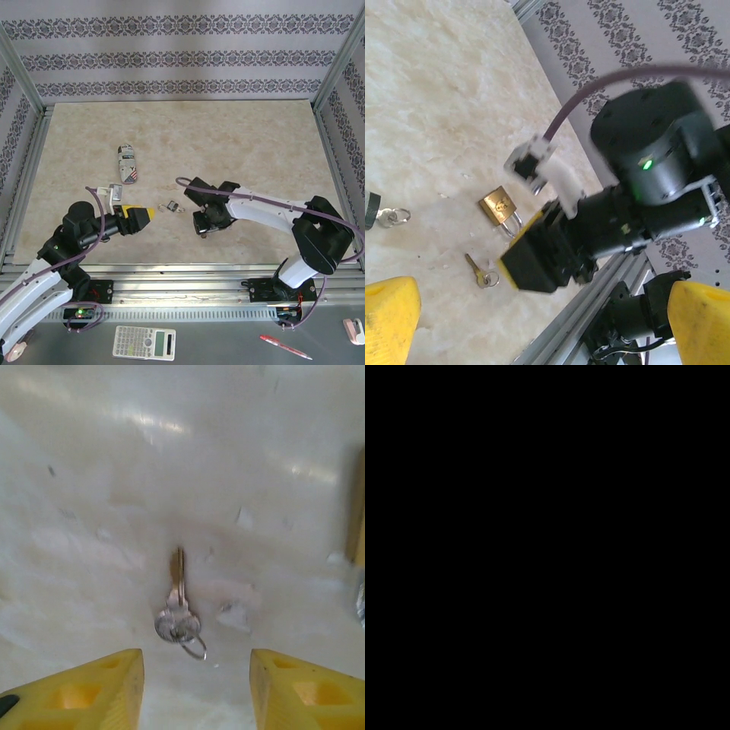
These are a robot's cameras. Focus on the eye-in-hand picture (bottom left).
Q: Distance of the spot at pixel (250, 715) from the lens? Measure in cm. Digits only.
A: 14.3
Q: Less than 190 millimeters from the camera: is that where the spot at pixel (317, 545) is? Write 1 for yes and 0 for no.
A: 1
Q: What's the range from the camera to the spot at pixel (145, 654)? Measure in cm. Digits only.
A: 13.8
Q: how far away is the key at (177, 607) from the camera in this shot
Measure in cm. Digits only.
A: 12.7
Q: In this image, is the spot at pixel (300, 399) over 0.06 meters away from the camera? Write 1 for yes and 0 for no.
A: 1
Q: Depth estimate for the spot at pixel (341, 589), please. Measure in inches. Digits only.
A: 4.6
